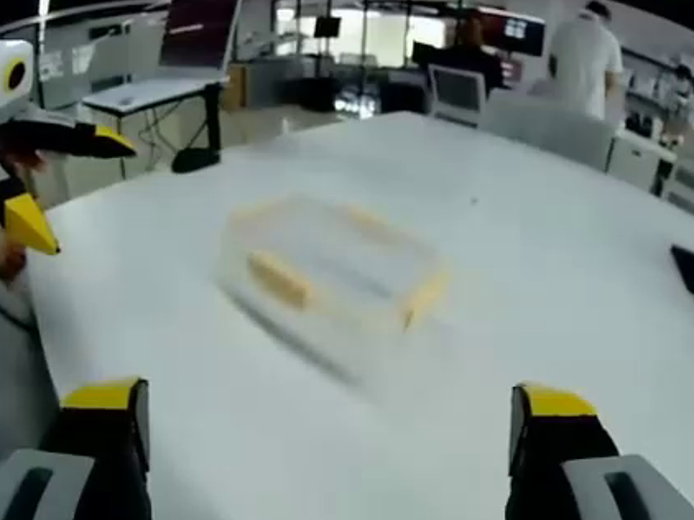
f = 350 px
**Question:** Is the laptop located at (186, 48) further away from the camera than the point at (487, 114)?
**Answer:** nope

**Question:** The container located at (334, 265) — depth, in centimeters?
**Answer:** In camera coordinates, the container located at (334, 265) has a depth of 36.5 cm.

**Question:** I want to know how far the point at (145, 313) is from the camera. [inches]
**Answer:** Relative to the camera, the point at (145, 313) sits at a depth of 11.1 in.

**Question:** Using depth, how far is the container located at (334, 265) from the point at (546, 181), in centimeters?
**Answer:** The distance from the container located at (334, 265) to the point at (546, 181) is 57.2 cm.

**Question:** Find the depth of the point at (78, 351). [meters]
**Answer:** The camera is separated from the point at (78, 351) by 0.230 m.

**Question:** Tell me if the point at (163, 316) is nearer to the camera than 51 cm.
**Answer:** yep

